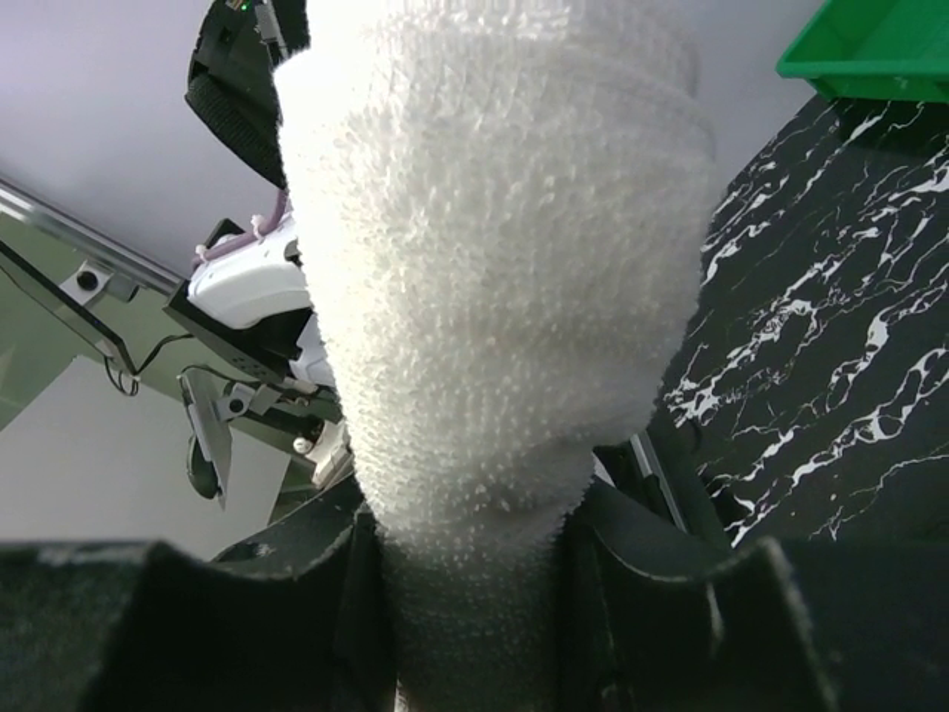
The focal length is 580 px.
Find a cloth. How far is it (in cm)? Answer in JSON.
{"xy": [498, 162], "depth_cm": 6.0}
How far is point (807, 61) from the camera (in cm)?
59.5
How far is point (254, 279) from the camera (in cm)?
41.2
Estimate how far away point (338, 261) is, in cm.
6.8
